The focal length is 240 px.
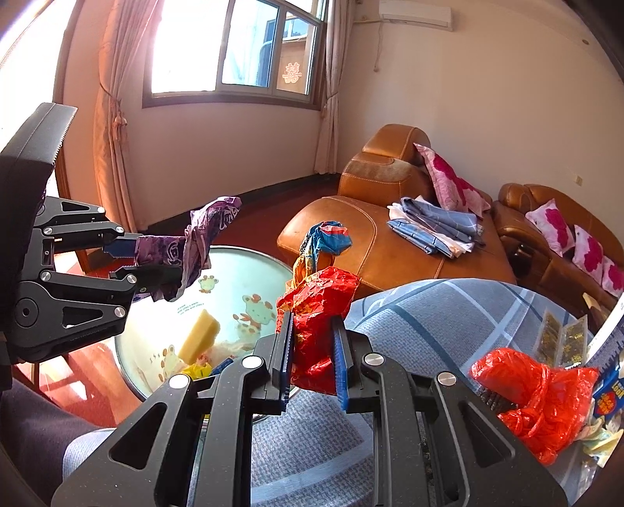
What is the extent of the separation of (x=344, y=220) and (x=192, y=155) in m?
1.127

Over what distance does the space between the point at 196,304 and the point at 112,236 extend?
199 mm

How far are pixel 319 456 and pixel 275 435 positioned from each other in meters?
0.031

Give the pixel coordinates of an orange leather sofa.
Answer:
(354, 233)

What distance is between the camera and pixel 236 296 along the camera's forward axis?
0.334m

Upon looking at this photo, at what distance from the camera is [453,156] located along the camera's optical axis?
1.974 metres

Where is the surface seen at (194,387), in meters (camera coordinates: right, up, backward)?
(-0.038, -0.044, -0.064)

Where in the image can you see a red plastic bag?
(538, 390)

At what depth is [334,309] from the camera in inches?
4.13

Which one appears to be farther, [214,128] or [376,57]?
[376,57]

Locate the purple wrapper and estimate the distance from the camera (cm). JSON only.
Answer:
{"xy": [213, 222], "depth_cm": 20.9}

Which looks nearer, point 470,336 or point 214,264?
point 470,336

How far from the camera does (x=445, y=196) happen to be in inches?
46.68

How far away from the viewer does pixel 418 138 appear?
1358 millimetres

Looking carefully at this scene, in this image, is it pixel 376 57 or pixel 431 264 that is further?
pixel 376 57

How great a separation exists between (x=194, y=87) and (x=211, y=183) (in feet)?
2.390

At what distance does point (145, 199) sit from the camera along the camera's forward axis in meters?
1.196

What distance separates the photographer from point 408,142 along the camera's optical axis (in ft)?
4.056

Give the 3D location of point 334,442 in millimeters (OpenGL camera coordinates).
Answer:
(16, -113, -113)

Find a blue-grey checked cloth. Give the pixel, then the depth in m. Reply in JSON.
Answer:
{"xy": [429, 312], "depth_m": 0.221}

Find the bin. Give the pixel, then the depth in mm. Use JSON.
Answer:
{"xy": [242, 273], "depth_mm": 311}

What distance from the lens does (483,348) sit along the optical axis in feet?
0.606
